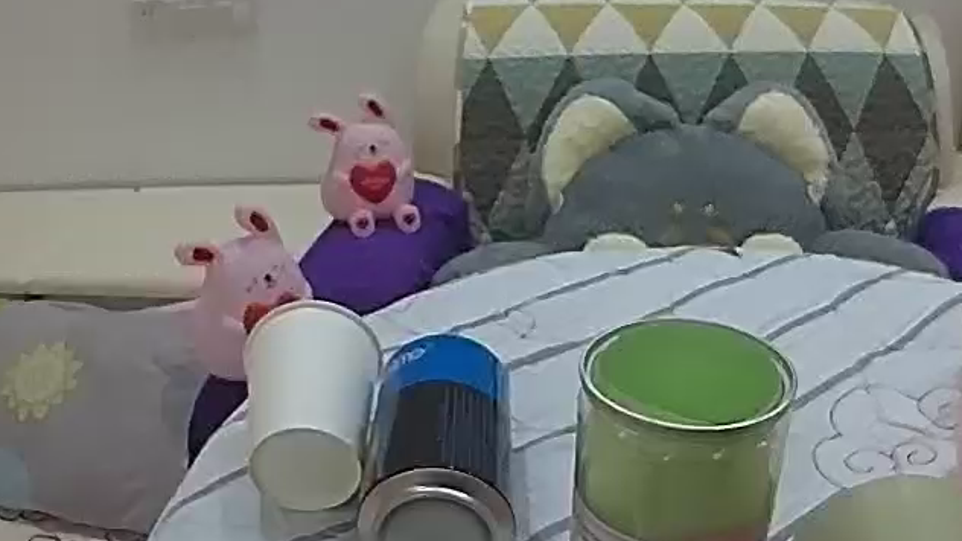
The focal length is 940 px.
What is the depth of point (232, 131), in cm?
154.7
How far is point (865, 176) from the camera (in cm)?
119.3
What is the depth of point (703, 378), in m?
0.30
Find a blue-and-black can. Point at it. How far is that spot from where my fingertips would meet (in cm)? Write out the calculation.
Where the fingertips would meet: at (535, 525), depth ~ 13.1 cm
Blue-and-black can: at (437, 518), depth ~ 36.5 cm
Ahead = object depth - fingertip depth = 36.5 - 13.1 = 23.4 cm
Right of the fingertips ~ -3.9 cm
Down from the fingertips ~ 6.0 cm
Straight-line distance = sqrt(ahead**2 + right**2 + down**2) = sqrt(23.4**2 + (-3.9)**2 + 6.0**2) = 24.5 cm
